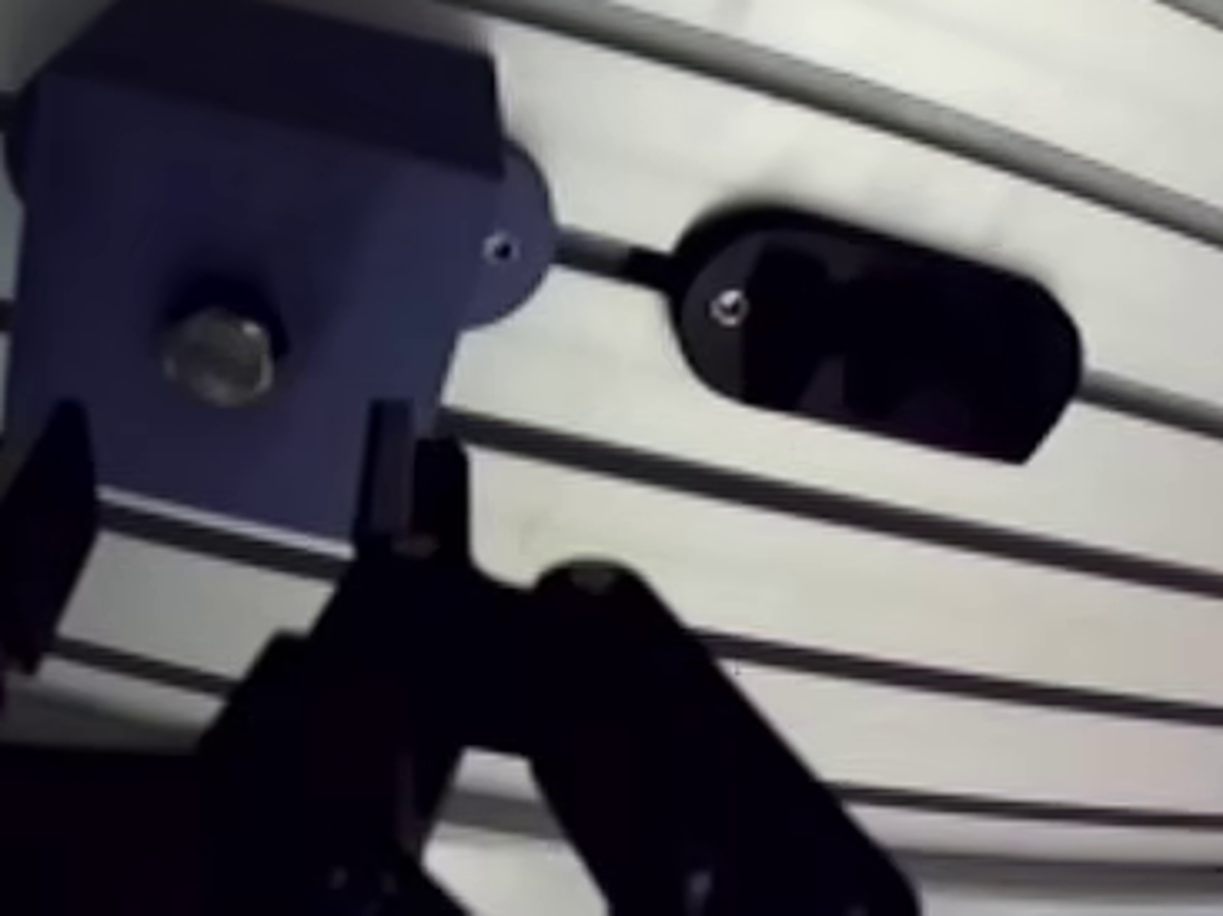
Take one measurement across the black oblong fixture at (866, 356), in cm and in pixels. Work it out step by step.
True span: about 4.2 cm
Edges: (849, 426), (895, 241)
Span in the image = sqrt((895 - 849)^2 + (426 - 241)^2) = 191 px
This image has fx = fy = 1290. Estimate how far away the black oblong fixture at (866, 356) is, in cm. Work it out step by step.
Distance from the camera = focal length * true span / span in the image = 1290 * 4.2 / 191 = 28.4 cm
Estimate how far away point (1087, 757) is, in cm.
35.8
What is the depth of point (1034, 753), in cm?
35.6
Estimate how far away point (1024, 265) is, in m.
0.278
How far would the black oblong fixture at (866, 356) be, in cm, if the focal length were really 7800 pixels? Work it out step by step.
Distance from the camera = focal length * true span / span in the image = 7800 * 4.2 / 191 = 171.5 cm
